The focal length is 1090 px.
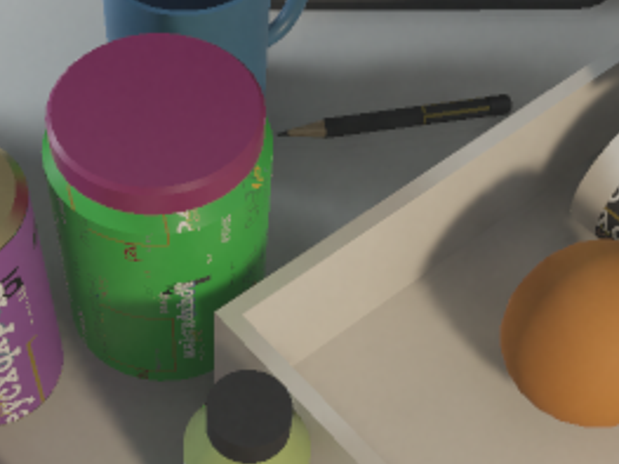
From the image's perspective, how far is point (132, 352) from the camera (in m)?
0.458

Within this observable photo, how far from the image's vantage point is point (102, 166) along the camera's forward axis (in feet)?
1.257

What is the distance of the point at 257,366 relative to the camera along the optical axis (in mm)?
411

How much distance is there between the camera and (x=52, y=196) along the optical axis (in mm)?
408

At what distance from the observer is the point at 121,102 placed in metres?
0.402

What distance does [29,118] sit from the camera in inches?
22.51

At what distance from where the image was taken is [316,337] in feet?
1.592

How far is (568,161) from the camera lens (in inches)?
21.98
